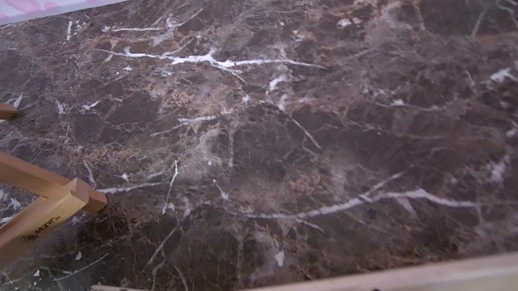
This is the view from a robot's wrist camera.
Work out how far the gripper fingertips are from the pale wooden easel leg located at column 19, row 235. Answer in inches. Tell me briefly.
Roughly 9.5 inches.
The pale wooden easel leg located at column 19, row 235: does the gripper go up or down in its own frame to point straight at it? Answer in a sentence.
It's down.
